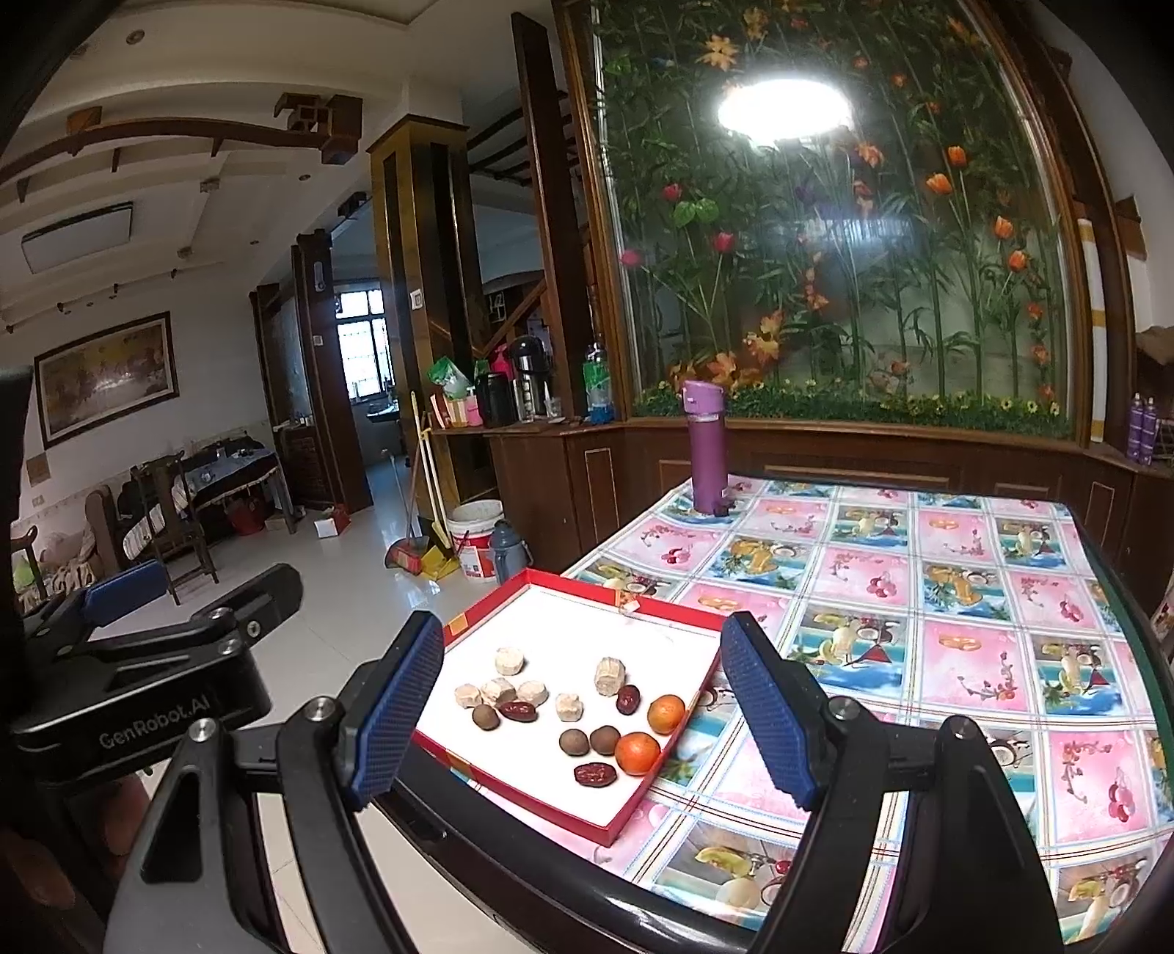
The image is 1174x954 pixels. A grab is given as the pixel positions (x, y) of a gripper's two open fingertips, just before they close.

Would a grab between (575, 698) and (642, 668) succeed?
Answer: Yes

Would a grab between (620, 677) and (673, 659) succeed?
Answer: No

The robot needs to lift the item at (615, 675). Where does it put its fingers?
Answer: [[572, 682], [666, 690]]

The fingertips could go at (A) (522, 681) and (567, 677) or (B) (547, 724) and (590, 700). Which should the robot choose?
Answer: B

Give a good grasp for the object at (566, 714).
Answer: [[546, 714], [595, 707]]

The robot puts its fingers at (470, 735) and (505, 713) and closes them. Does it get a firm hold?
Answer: No

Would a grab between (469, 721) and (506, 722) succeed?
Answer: Yes

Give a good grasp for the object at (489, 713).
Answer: [[464, 713], [510, 732]]

